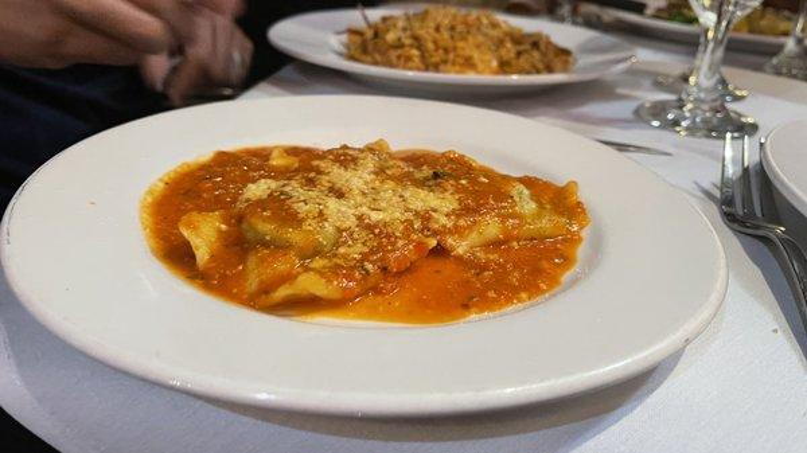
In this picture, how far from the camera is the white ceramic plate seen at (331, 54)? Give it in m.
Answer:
0.714 m
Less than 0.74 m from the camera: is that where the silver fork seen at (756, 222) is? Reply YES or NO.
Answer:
YES
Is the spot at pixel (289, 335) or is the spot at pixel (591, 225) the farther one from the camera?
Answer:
the spot at pixel (591, 225)
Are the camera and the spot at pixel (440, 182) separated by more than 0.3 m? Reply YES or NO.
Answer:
YES
